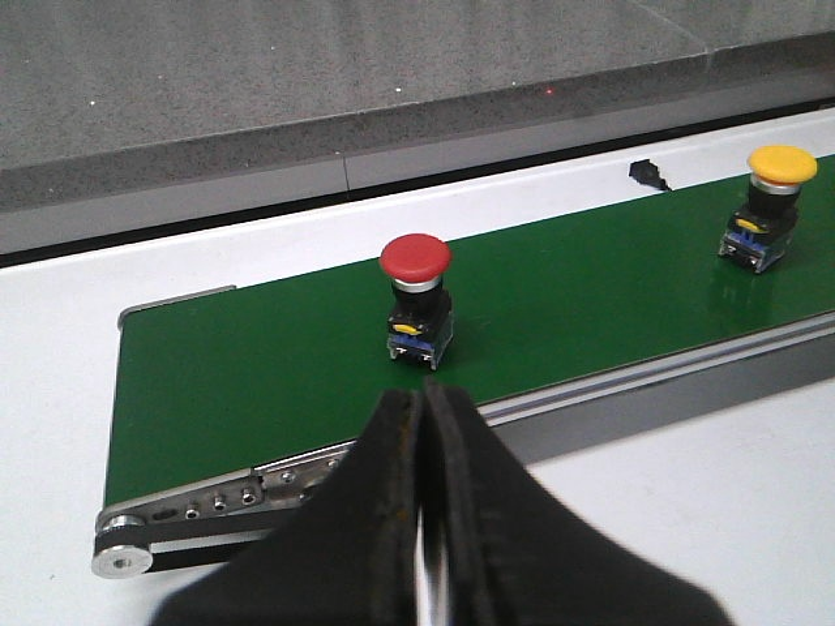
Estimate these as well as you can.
Determine the physical width of the red button @ (412, 257). No need to be exact. -> 37 millimeters
Measure the green conveyor belt @ (248, 377) to the yellow button @ (778, 163), straight line. No need to be exact. -> 341 millimeters
